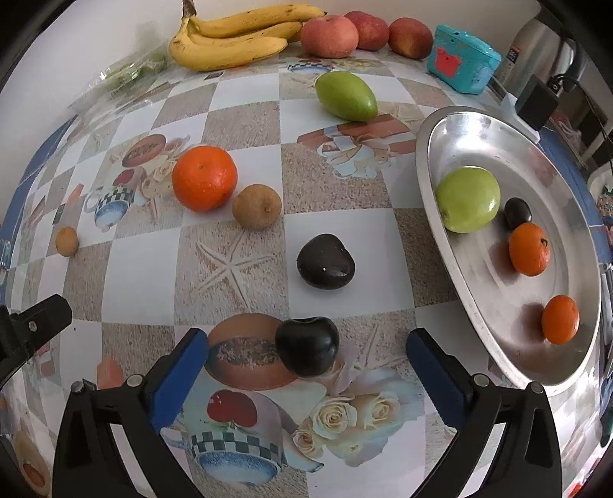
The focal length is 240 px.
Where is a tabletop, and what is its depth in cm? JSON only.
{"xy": [246, 127], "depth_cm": 16.4}
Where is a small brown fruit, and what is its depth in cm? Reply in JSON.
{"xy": [256, 207], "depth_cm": 11.7}
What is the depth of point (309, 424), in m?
0.097
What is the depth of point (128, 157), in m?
0.163
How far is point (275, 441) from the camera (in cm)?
9.4
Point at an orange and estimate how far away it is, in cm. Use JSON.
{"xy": [204, 177], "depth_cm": 11.3}
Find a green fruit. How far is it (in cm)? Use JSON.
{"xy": [346, 95], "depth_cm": 14.0}
